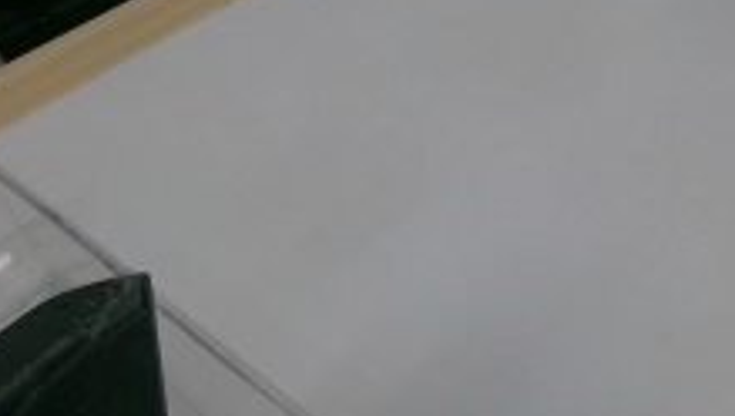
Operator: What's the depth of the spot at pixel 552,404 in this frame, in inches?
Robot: approx. 9.7 in
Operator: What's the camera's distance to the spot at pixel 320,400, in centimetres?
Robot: approx. 26.4 cm
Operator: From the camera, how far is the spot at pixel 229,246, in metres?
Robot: approx. 0.328 m
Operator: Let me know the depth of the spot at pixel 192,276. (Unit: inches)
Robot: approx. 12.5 in
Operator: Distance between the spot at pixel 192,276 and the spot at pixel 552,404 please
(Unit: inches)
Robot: approx. 6.3 in
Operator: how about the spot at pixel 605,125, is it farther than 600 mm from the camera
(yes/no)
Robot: no
